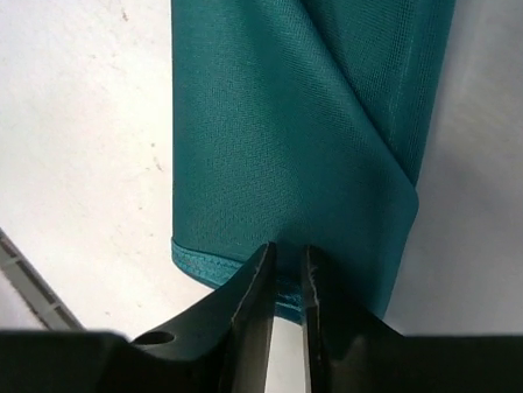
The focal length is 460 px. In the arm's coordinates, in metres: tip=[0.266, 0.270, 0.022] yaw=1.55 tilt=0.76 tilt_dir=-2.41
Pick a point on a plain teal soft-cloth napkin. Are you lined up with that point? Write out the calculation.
Plain teal soft-cloth napkin: pixel (311, 23)
Going straight down, the gripper lands at: (289, 256)
Offset right in the picture ≈ 0.006 m
Offset up in the picture ≈ 0.071 m
Picture right, in the arm's axes = (cos(yaw), sin(yaw)) = (cos(1.55), sin(1.55)) = (0.021, 1.000)
Picture up, in the arm's axes = (-sin(yaw), cos(yaw)) = (-1.000, 0.021)
Move = offset right * picture right + offset up * picture up = 0.006 * (0.021, 1.000) + 0.071 * (-1.000, 0.021) = (-0.071, 0.007) m
New position = tip + move = (0.266, 0.270) + (-0.071, 0.007) = (0.195, 0.277) m
Length of the move = sqrt((-0.071)^2 + 0.007^2) = 0.071 m
Lined up (within 0.02 m)? 0.071 >= 0.02, so no
